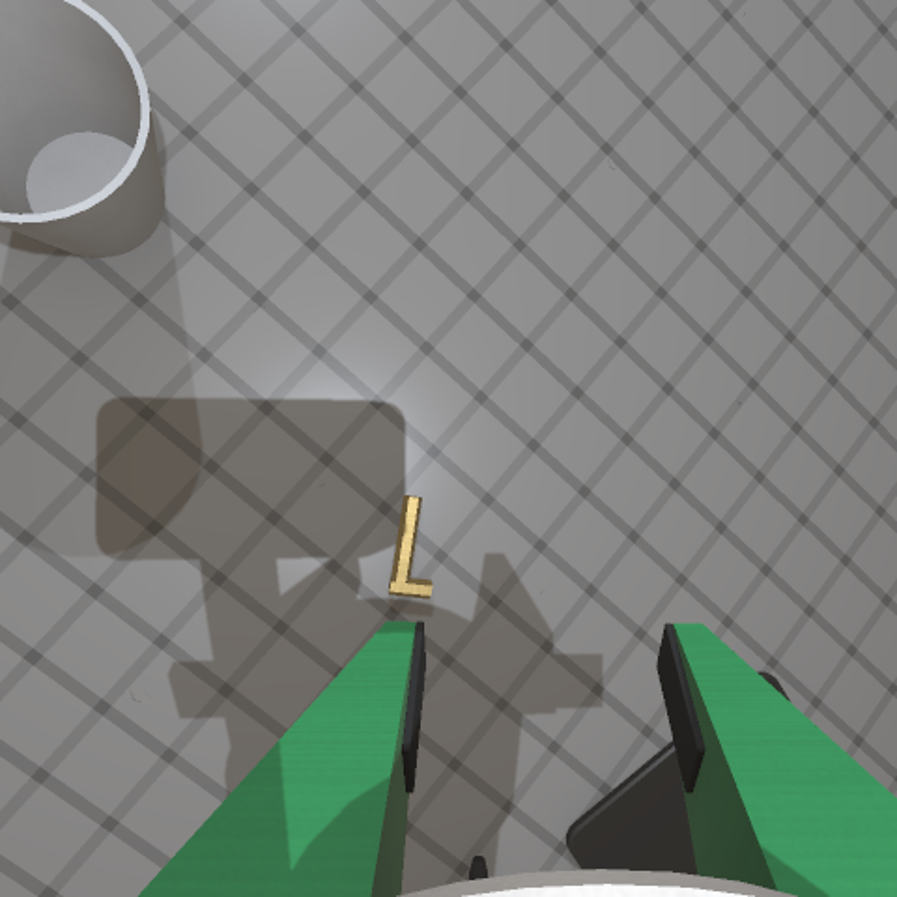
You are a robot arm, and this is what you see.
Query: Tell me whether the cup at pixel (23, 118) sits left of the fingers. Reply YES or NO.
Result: YES
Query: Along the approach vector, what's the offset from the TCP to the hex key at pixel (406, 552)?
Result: 19.2 cm
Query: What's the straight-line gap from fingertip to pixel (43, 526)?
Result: 30.8 cm
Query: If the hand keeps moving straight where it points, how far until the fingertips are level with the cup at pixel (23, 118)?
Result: 26.2 cm
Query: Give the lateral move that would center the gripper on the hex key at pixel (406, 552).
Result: left: 5.5 cm
